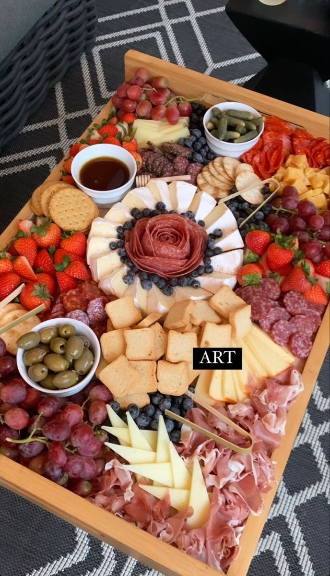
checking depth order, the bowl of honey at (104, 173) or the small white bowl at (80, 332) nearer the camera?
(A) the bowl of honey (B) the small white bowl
B
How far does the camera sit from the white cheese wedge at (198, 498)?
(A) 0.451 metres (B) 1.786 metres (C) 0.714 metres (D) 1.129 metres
C
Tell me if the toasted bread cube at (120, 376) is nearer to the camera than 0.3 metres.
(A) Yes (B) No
B
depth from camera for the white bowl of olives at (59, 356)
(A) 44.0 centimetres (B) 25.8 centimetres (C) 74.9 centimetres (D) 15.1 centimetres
C
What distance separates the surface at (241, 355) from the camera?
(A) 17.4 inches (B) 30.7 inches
B
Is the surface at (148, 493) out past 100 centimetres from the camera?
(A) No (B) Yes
A
